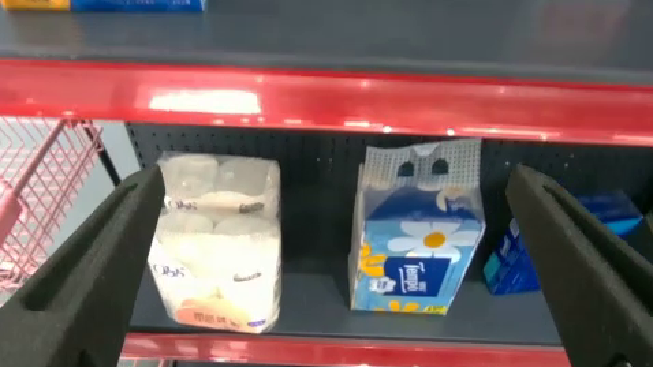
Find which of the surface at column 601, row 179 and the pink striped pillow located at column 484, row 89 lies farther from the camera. not in view
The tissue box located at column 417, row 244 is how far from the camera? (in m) 0.521
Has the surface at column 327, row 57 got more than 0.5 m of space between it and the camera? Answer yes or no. no
